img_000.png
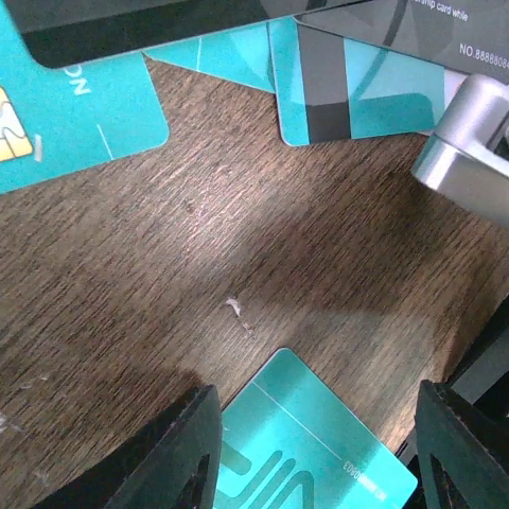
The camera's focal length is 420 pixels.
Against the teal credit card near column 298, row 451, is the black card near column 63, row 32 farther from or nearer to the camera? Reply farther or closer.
closer

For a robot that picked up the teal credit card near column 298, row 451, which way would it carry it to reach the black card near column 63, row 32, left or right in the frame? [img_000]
left

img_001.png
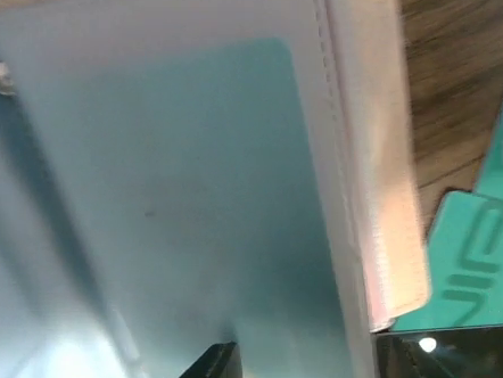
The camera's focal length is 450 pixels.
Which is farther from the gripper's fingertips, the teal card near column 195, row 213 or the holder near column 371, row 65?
the holder

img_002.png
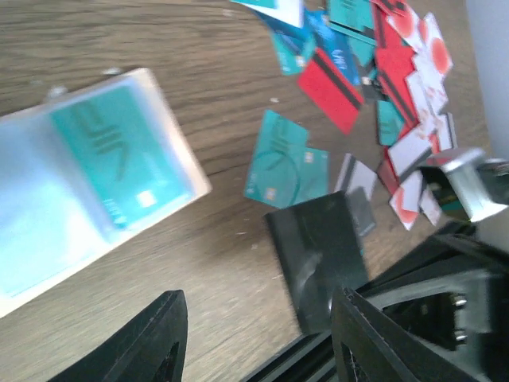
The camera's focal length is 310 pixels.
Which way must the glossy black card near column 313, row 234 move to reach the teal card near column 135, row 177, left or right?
left

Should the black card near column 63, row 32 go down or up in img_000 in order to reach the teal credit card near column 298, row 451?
down

